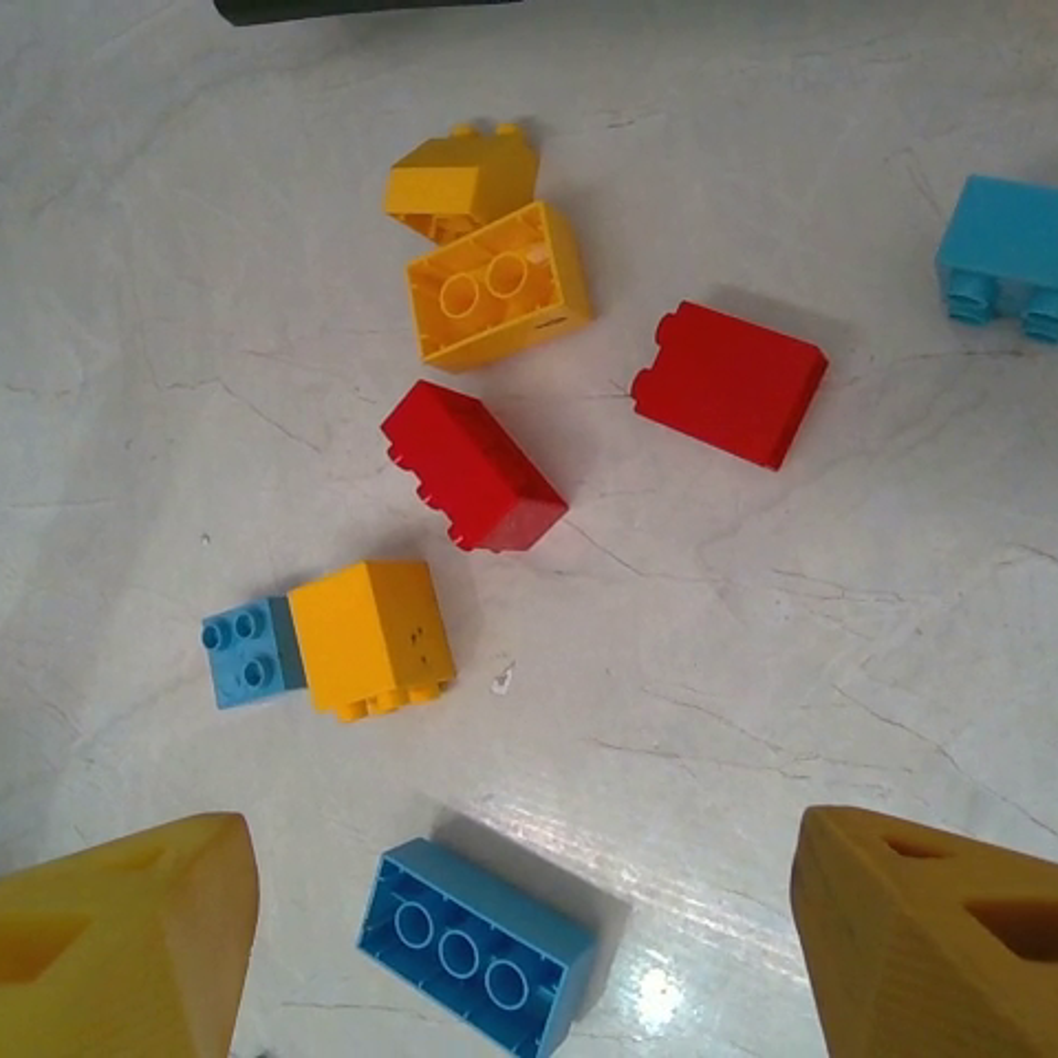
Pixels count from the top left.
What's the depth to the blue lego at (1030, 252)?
17.2 cm
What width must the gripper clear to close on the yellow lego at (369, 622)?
4.3 cm
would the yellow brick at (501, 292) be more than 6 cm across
no
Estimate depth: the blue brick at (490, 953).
23.8 cm
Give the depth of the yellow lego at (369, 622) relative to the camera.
24.8 cm
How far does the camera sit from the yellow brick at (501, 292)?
24.6 cm
